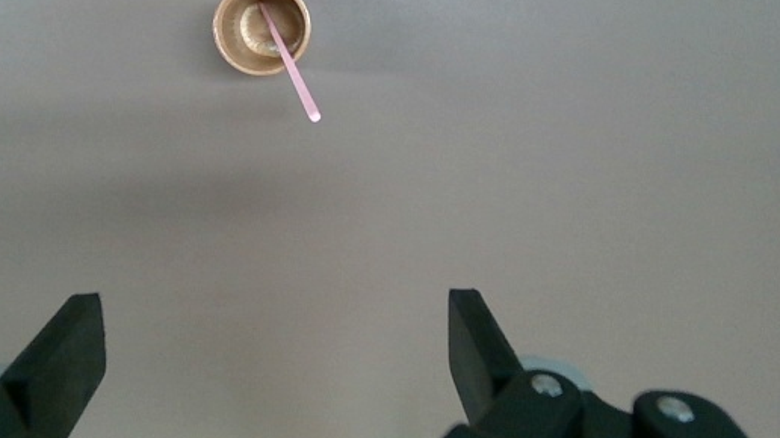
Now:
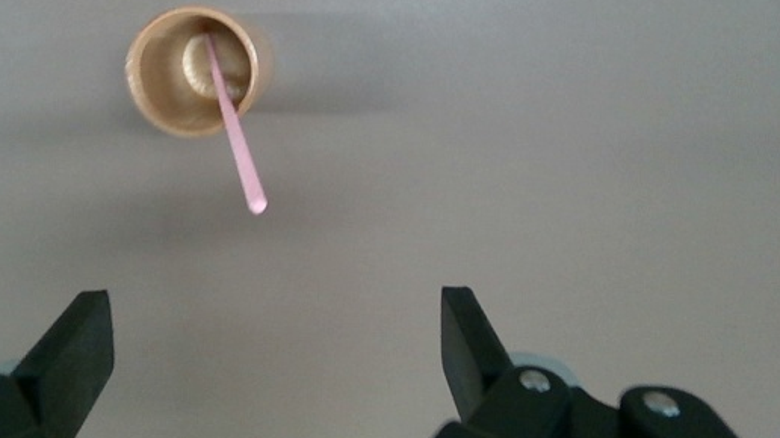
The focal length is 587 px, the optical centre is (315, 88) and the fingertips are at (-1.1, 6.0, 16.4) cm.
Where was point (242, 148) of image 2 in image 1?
[300, 81]
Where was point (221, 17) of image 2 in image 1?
out of view
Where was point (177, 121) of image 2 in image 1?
[245, 64]
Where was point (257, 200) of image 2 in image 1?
[314, 114]
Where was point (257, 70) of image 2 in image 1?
[309, 29]
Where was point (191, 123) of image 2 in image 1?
[254, 67]
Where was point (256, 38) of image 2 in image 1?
[307, 6]
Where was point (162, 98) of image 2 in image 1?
[233, 48]
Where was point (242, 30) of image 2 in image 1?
out of view
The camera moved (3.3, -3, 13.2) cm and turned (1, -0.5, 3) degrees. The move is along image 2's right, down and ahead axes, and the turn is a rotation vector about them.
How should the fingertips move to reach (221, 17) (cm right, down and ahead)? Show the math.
In image 1: out of view, so can't triangulate
Depth by eye ≈ 37.4 cm
Right of the camera = (x − centre x) × depth / focal length = (221 − 315) × 37.4 / 587 = -6.0 cm
Down from the camera = (y − centre y) × depth / focal length = (17 − 88) × 37.4 / 587 = -4.5 cm
Offset = (right, down, depth) − fingertips = (-6.0, -4.5, 37.4) − (-1.1, 6.0, 16.4) = (-4.9, -10.5, 21.0) cm
Between the fingers? no
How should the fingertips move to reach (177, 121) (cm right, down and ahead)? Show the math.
In image 1: (245, 64)
Lens distortion: small
Without the rotation = (245, 64) rotated by (-1, 0.5, -3) degrees = (249, 78)
Shift in x = 249 − 177 = 72 px
Pixels from centre = 249 − 315 = -66 px
Depth = (focal length × move right − pixels from centre × move ahead) / shift = (587 × 3.3 − (-66) × 13.2) / 72 = (1937.1 − (-871.2)) / 72 = 2808.3 / 72 = 39.0 cm
Right of the camera = (x − centre x) × depth / focal length = (177 − 315) × 39.0 / 587 = -9.2 cm
Down from the camera = (y − centre y) × depth / focal length = (121 − 88) × 39.0 / 587 = 2.2 cm
Offset = (right, down, depth) − fingertips = (-9.2, 2.2, 39.0) − (-1.1, 6.0, 16.4) = (-8.1, -3.8, 22.6) cm
Between the fingers? no
